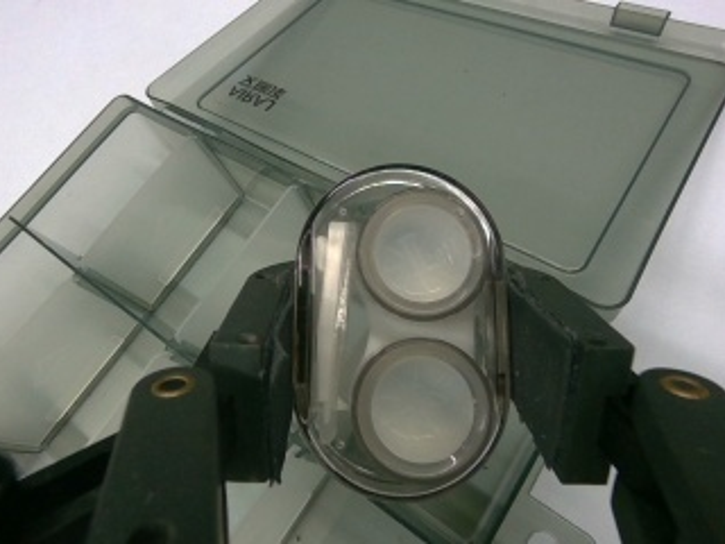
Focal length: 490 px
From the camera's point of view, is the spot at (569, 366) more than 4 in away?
no

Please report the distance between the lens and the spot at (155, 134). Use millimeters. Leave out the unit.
203

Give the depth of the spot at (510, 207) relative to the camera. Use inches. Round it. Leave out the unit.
7

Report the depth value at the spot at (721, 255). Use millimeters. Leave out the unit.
161

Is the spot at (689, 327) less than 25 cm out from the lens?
yes

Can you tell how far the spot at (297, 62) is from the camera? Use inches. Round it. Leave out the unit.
9

